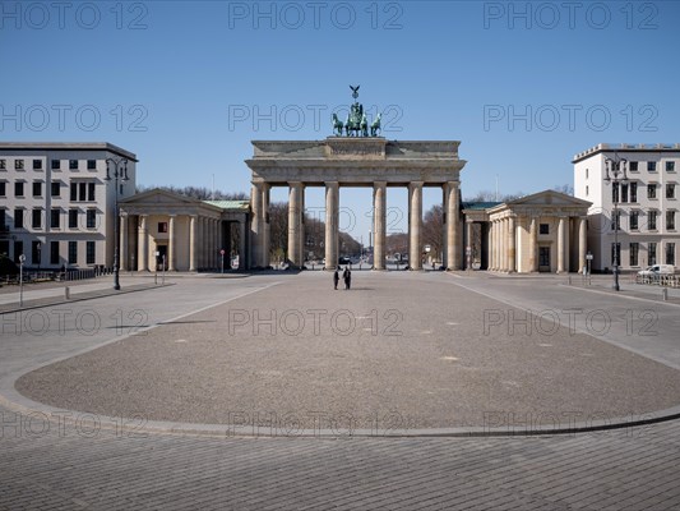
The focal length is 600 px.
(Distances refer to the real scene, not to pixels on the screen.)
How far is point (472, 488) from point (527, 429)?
2548 millimetres

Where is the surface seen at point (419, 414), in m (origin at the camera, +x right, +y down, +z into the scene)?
(1.37, 2.75, 10.42)

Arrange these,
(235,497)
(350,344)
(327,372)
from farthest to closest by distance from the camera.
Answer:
(350,344), (327,372), (235,497)

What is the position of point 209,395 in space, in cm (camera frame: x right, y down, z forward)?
(-254, 273, 1186)

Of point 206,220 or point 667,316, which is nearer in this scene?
point 667,316

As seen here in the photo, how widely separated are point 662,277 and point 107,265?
6367 cm

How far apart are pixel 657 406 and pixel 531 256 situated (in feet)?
220

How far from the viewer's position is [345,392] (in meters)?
12.0

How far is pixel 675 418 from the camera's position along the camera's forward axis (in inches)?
412

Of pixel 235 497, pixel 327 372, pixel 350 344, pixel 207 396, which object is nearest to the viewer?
pixel 235 497

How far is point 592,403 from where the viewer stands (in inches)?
442

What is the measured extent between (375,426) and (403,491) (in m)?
2.44

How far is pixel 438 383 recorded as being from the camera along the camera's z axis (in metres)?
12.8

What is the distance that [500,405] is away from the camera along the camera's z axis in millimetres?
11022

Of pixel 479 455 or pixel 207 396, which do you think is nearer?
pixel 479 455

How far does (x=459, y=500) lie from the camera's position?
7.03 metres

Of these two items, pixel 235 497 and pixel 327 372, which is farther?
pixel 327 372

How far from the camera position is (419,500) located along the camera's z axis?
7.04m

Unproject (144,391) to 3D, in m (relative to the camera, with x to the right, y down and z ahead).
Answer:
(-3.91, 2.72, 12.18)

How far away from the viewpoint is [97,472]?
7.99 m

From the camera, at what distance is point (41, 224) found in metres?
77.4

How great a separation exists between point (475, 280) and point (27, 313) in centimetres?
4569

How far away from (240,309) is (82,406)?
18.2 metres
